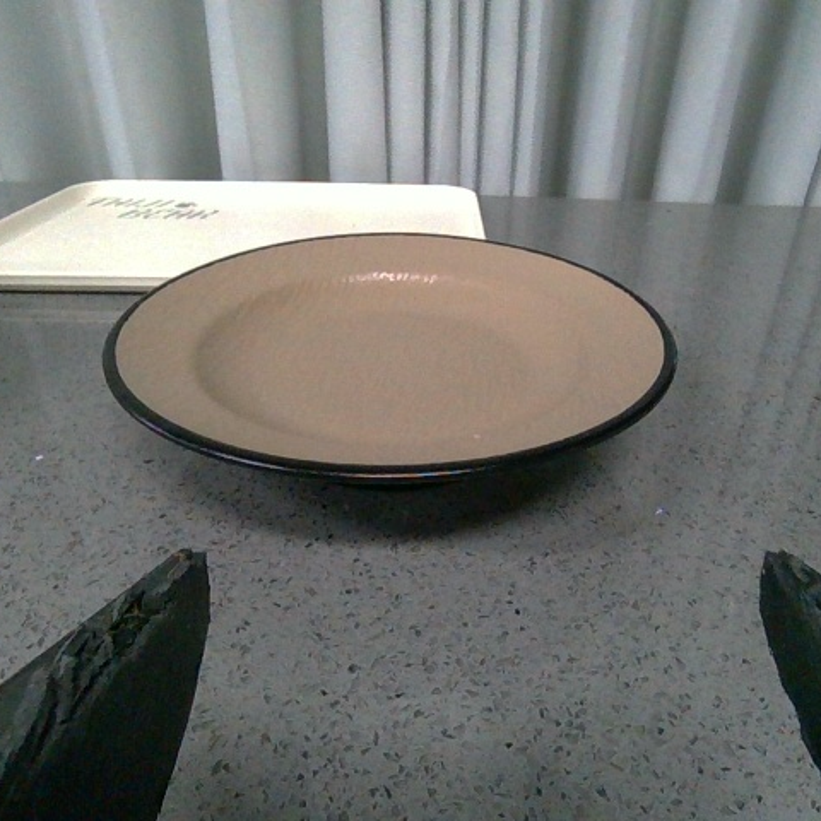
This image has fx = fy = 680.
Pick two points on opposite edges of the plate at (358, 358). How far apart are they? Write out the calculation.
Real size: about 21.0 cm
Opposite edges: (105, 359), (674, 359)
Apparent size = 674 - 105 = 569 px
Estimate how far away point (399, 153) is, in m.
0.683
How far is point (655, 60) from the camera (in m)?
0.638
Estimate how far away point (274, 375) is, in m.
0.302
